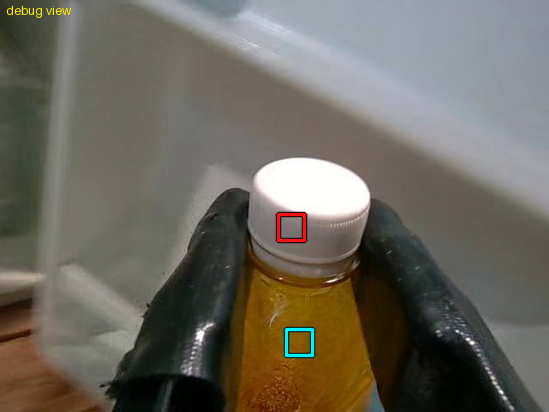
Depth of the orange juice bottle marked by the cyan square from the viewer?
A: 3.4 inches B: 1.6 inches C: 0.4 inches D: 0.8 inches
A

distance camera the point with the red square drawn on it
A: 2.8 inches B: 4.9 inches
A

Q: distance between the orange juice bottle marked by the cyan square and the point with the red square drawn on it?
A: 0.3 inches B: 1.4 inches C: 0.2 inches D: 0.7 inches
B

